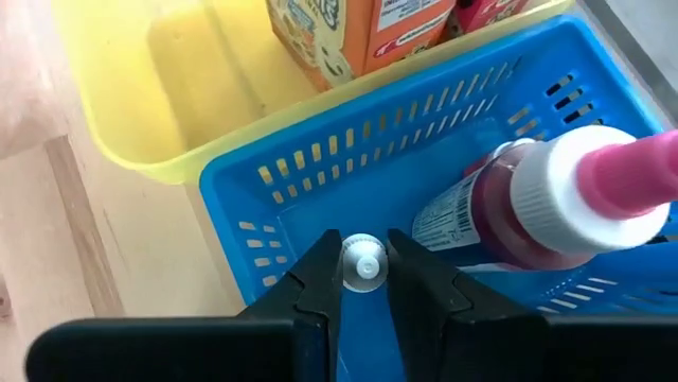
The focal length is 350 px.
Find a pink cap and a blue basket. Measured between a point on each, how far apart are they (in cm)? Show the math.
Pink cap: at (627, 173), depth ≈ 6.0 cm
Blue basket: at (344, 173), depth ≈ 16.1 cm
Offset in the image plane ≈ 4.8 cm
Depth offset = 16.1 - 6.0 = 10.1 cm
Total distance = √(offset in the image plane² + depth offset²) = √(4.8² + 10.1²) = 11.2 cm
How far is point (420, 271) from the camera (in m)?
0.076
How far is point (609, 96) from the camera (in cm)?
12.7
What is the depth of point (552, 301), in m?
0.151
